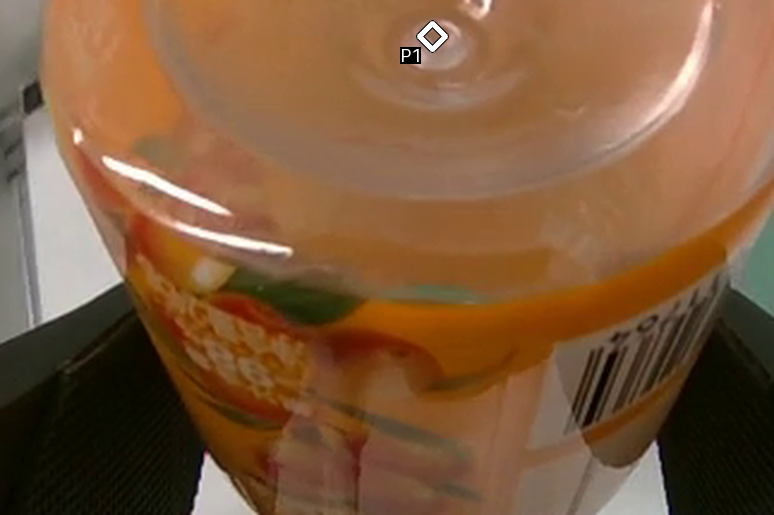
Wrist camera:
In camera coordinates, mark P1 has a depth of 91 mm.
